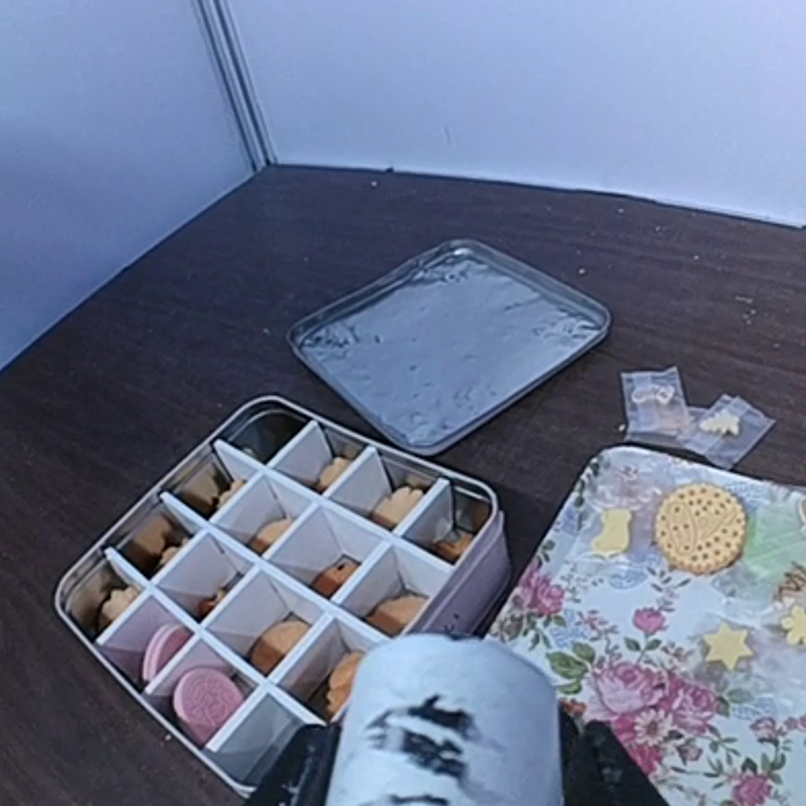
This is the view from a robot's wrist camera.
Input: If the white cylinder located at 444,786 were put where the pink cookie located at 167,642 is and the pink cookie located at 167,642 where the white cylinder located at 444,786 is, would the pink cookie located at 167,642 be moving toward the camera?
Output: yes
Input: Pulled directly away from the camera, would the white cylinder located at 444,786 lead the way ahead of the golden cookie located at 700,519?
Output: no
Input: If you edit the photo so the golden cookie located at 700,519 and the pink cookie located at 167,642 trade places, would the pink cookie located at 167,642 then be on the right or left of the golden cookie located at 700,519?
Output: right
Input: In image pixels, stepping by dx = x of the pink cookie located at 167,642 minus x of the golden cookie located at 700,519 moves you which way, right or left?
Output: left
